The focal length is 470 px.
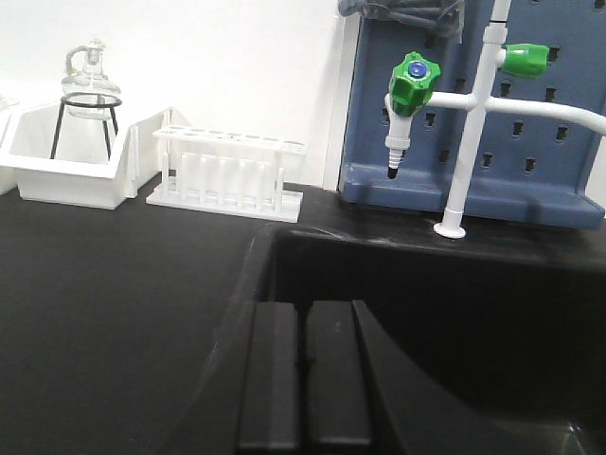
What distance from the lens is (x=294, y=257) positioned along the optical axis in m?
0.62

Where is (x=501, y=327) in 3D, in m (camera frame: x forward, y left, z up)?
(0.642, -0.269, -0.156)

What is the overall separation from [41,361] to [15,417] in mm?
56

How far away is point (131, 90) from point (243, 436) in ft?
2.67

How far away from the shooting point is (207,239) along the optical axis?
1.945 ft

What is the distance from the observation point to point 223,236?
60.7 cm

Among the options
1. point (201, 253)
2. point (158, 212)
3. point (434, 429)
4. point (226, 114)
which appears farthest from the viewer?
point (226, 114)

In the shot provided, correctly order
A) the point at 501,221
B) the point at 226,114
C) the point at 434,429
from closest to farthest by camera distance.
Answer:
the point at 434,429, the point at 501,221, the point at 226,114

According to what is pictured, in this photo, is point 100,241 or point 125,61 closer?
point 100,241

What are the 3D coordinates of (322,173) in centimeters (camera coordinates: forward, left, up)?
(82.6, -3.5, 6.7)

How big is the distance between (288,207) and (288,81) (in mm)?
224

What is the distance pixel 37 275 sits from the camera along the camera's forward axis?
476mm

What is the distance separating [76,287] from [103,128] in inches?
13.75

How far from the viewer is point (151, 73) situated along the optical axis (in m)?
0.78

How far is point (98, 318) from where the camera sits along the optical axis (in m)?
0.42

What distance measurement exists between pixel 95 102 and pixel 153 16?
187 mm

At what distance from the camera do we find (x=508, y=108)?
1.953 feet

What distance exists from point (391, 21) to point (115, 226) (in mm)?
483

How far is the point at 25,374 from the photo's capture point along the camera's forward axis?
0.35 m

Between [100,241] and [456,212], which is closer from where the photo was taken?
[100,241]

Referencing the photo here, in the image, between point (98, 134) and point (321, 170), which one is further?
point (321, 170)

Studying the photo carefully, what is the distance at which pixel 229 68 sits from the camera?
0.77 meters

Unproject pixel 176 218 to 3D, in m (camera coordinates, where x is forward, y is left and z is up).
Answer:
(0.642, 0.172, -0.009)
